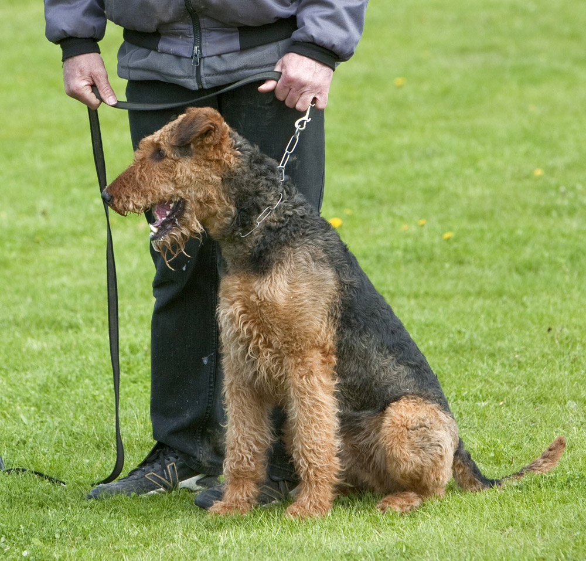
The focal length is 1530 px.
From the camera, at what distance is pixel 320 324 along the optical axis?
7117mm

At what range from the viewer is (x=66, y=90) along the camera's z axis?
26.8ft

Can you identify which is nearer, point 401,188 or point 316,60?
point 316,60

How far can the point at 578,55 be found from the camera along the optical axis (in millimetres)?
28734

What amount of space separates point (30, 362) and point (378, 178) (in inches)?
356

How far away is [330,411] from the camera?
7.24 meters

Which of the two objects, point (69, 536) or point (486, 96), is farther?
point (486, 96)

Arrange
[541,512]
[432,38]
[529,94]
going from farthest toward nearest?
[432,38]
[529,94]
[541,512]

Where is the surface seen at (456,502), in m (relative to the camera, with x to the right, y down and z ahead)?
(0.77, 1.05, 7.21)

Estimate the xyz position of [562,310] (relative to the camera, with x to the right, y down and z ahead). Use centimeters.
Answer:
(225, 25, 1278)

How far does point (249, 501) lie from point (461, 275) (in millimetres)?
7427

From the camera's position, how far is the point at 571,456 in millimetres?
8156

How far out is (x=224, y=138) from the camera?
7.07 m

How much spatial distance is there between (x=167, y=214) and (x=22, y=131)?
61.4 feet

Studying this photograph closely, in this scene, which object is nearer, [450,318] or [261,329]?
[261,329]

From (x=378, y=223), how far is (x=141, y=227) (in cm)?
290

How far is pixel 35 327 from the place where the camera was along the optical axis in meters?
13.4

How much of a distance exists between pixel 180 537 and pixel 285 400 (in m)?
1.06

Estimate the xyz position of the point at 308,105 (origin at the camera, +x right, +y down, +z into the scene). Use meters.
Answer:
(0.07, -0.83, 7.27)

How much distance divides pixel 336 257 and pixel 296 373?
2.11ft

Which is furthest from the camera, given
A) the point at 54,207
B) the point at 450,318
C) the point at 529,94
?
the point at 529,94

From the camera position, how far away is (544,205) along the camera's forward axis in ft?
58.2

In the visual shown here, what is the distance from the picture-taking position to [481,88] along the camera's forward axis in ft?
86.6
